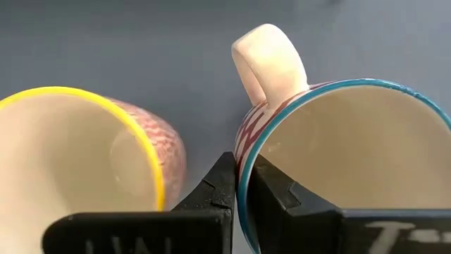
- fingertips to the handle at (271, 60): 0.7 centimetres to the right / 4.9 centimetres up / 0.4 centimetres back
